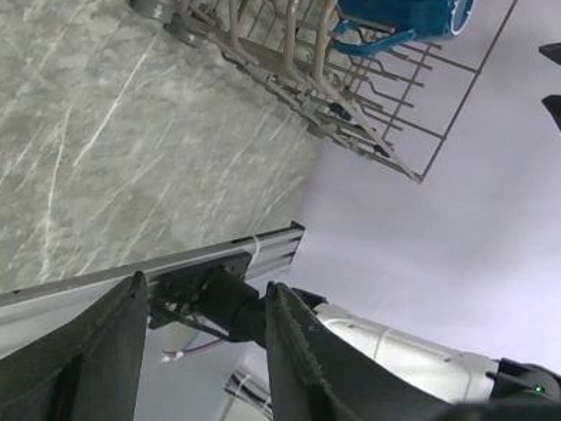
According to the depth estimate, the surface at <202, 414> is 95 centimetres from the camera.
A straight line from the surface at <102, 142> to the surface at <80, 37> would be 9 centimetres long.
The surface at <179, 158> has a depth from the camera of 53 centimetres.
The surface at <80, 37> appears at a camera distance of 36 centimetres.
